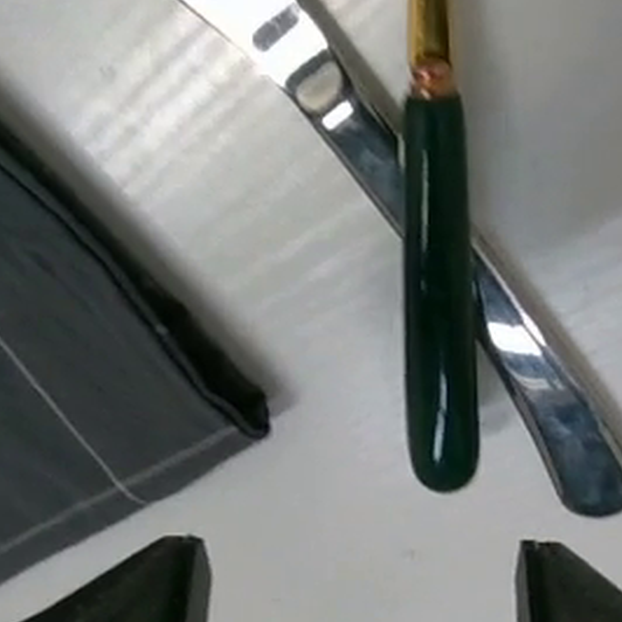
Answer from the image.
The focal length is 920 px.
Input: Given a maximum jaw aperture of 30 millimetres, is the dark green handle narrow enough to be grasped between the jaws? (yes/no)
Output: Yes.
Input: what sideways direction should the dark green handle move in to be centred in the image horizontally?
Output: left
